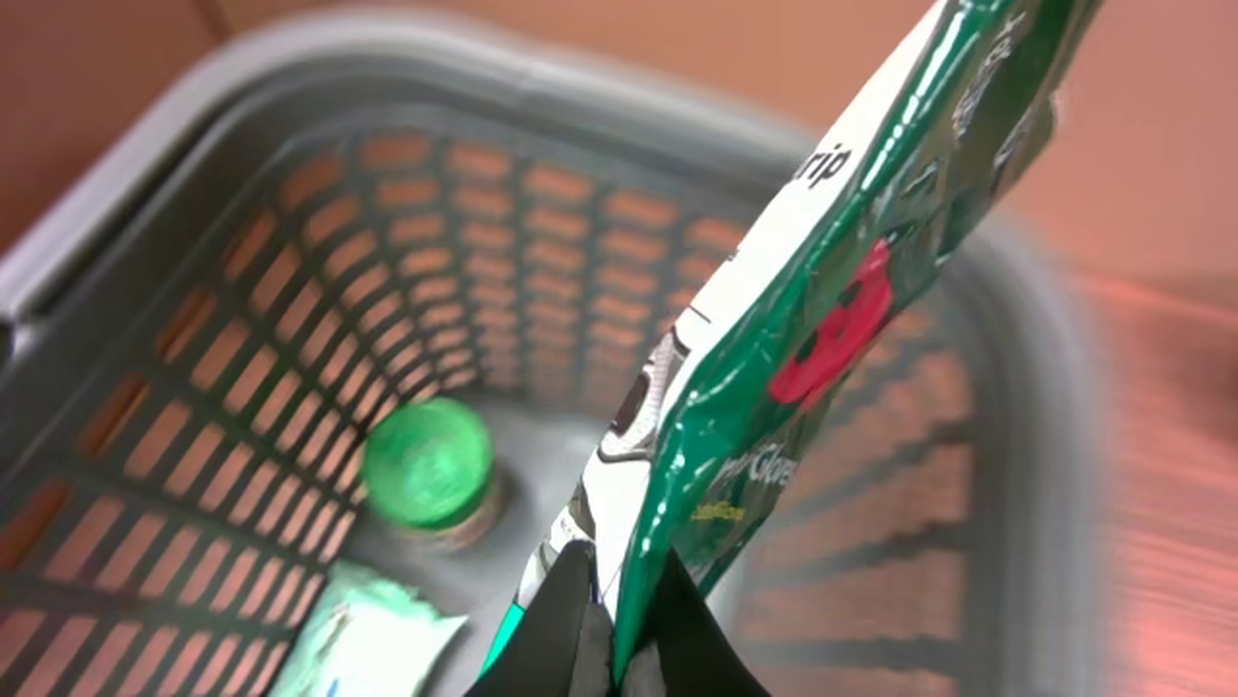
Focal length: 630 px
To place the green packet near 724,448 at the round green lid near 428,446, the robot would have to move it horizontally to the left in the image.
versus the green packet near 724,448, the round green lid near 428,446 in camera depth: farther
